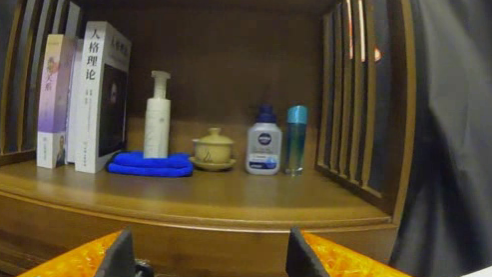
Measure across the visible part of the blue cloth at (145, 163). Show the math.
Real size: about 12.9 cm
Edges: (111, 161), (192, 167)
Size in pixels = sqrt((192 - 111)^2 + (167 - 161)^2) = 81 px
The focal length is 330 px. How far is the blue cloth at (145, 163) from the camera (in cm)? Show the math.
Depth = focal length * real size / size in pixels = 330 * 12.9 / 81 = 52.6 cm
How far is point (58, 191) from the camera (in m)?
0.350
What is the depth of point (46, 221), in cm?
30.5
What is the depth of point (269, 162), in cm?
55.7
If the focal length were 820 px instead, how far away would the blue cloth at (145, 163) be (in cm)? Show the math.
Depth = focal length * real size / size in pixels = 820 * 12.9 / 81 = 130.6 cm
